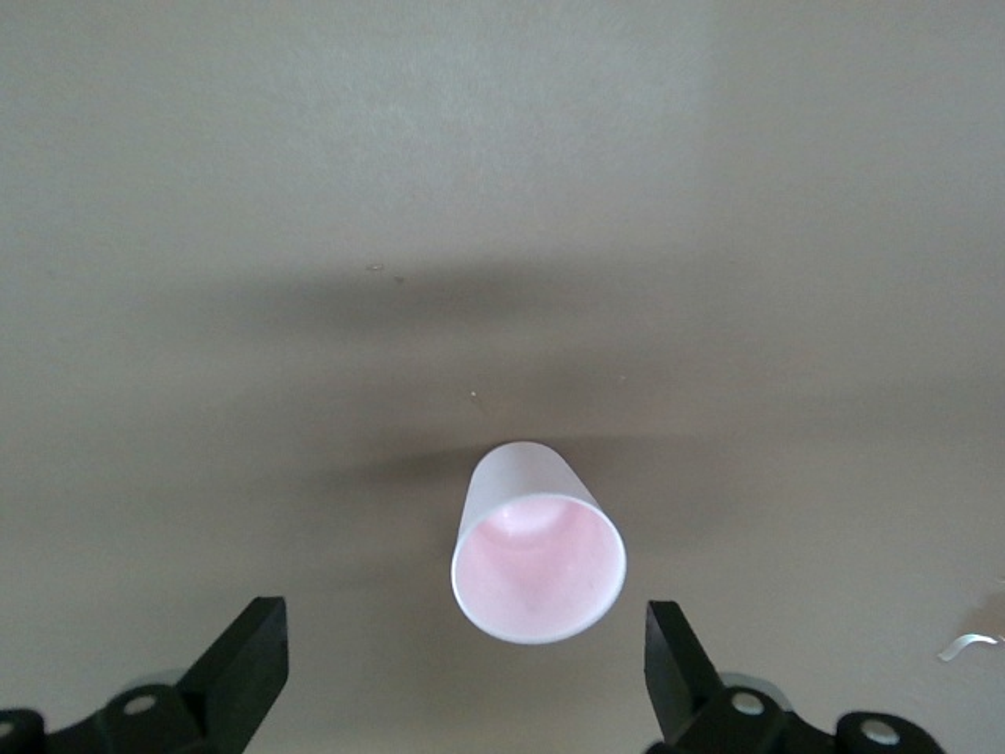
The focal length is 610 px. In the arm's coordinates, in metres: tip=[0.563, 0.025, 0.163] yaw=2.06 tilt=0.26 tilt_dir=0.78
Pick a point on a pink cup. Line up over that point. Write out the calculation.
Pink cup: pixel (562, 585)
Where the gripper would land: (462, 396)
Offset right in the image ≈ 0.046 m
Offset up in the image ≈ -0.082 m
Image right, in the arm's axes = (cos(yaw), sin(yaw)) = (cos(2.06), sin(2.06)) = (-0.470, 0.883)
Image up, in the arm's axes = (-sin(yaw), cos(yaw)) = (-0.883, -0.470)
Move = offset right × image right + offset up × image up = 0.046 × (-0.470, 0.883) + (-0.082) × (-0.883, -0.470) = (0.051, 0.079) m
Goal = tip + move = (0.563, 0.025) + (0.051, 0.079) = (0.614, 0.104) m
Distance to move = √(0.051² + 0.079²) = 0.094 m
Lined up before moving (within 0.02 m)? 0.094 ≥ 0.02, so no
